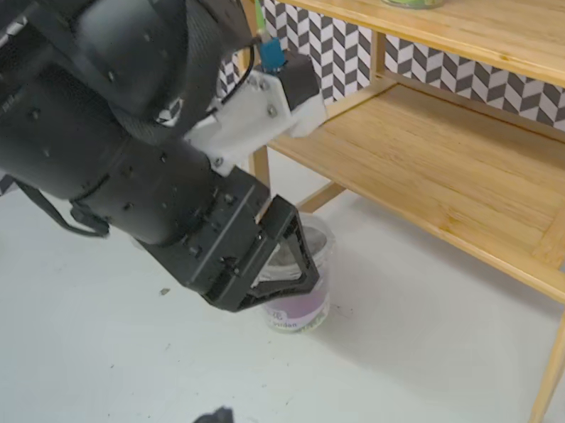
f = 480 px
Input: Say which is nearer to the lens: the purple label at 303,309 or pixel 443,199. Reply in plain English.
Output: That would be pixel 443,199.
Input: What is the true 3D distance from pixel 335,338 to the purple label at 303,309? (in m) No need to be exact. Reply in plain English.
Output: About 0.04 meters apart.
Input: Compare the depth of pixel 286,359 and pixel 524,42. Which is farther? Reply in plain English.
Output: It's pixel 286,359.
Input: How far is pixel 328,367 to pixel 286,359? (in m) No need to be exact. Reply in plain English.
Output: About 0.04 meters.
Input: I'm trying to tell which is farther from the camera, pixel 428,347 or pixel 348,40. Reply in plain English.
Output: Pixel 348,40 is more distant.
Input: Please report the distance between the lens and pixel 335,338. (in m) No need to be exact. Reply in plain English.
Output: 0.49 meters, roughly.
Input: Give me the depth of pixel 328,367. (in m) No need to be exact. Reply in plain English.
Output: Somewhere near 0.47 meters.
